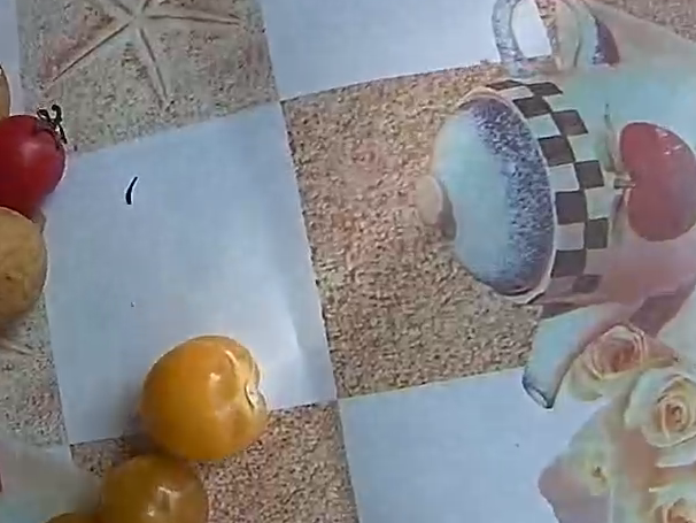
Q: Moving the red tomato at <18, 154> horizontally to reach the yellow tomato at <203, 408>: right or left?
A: right
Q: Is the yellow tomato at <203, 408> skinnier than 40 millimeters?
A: yes
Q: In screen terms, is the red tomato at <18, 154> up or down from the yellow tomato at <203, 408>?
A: up
